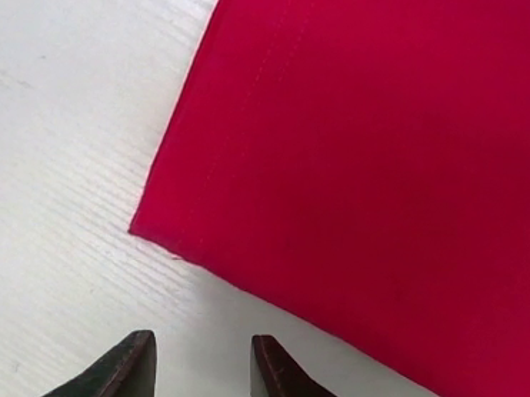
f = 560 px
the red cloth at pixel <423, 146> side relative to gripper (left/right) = right
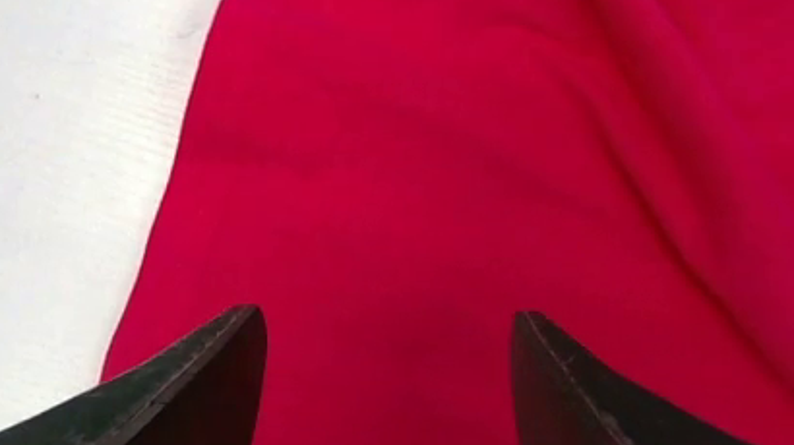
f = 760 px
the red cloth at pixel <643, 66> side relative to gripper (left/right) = right
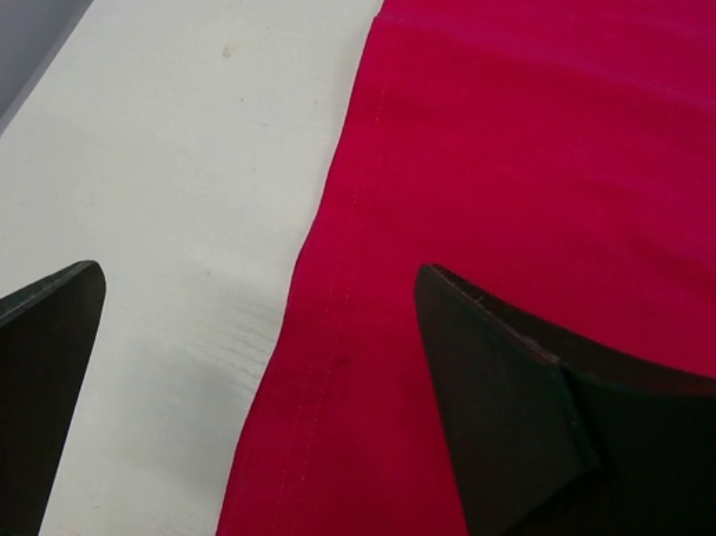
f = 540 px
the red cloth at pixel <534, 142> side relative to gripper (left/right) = right
